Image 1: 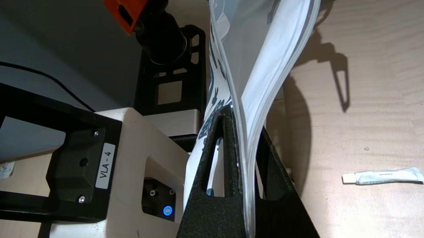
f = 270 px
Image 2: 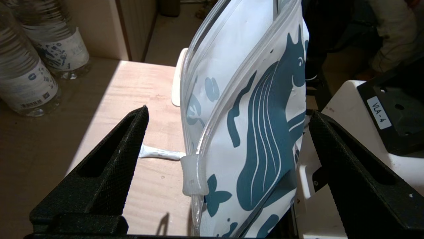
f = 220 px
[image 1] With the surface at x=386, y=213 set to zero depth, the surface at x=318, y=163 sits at 4.5 cm.
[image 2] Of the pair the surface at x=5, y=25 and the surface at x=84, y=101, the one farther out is the surface at x=84, y=101.
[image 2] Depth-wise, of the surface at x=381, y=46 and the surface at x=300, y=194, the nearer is the surface at x=300, y=194.
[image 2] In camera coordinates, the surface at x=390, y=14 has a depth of 120.9 cm.
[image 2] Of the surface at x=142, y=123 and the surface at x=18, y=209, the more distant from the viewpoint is the surface at x=18, y=209.
